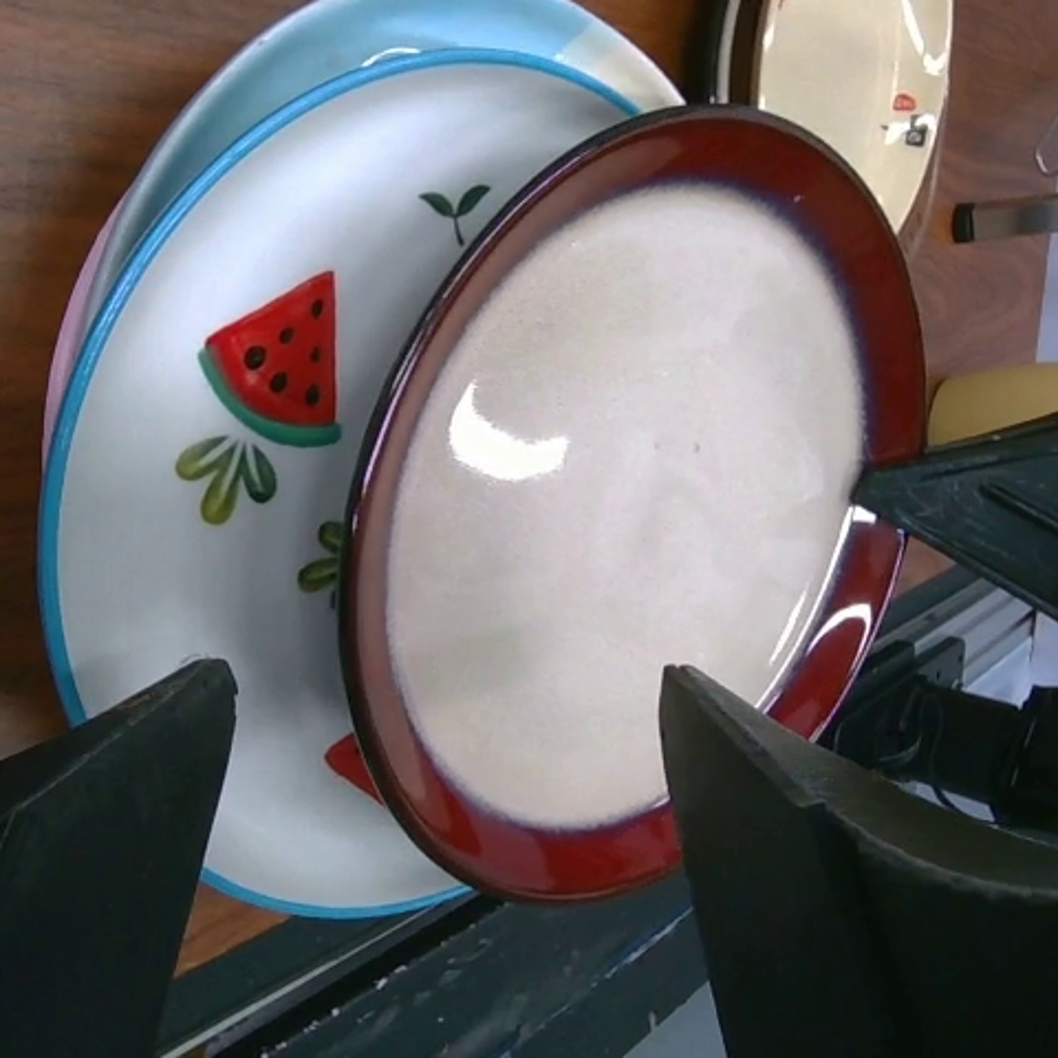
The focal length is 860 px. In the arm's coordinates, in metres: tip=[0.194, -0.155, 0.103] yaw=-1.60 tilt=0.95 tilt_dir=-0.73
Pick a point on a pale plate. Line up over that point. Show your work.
Pale plate: at (358, 181)
Where the gripper would land: (359, 644)
Error right in the image ≈ 0.010 m
Error up in the image ≈ 0.089 m
Image right, in the arm's axes = (cos(yaw), sin(yaw)) = (cos(-1.60), sin(-1.60)) = (-0.029, -1.000)
Image up, in the arm's axes = (-sin(yaw), cos(yaw)) = (1.000, -0.029)
Move = error right * image right + error up * image up = 0.010 * (-0.029, -1.000) + 0.089 * (1.000, -0.029) = (0.089, -0.013) m
Goal = tip + move = (0.194, -0.155) + (0.089, -0.013) = (0.283, -0.168) m
Length of the move = sqrt(0.089^2 + (-0.013)^2) = 0.090 m
Lined up before moving (within 0.02 m)? 0.090 >= 0.02, so no
